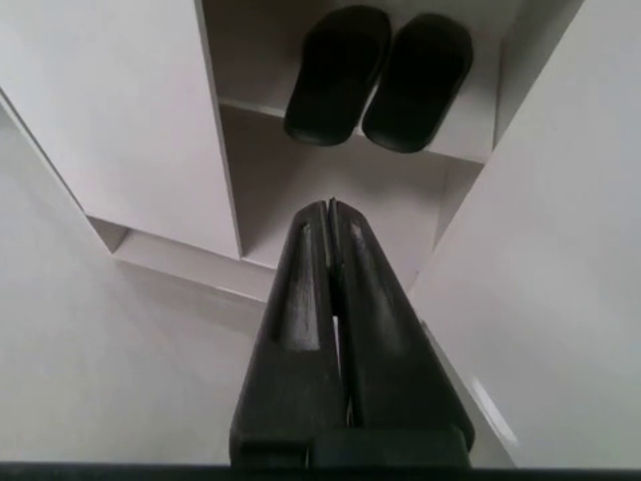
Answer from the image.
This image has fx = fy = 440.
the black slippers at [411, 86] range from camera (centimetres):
45.7
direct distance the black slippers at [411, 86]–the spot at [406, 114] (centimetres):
3.3
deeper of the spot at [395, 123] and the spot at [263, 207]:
spot at [263, 207]
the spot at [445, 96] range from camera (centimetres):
44.8
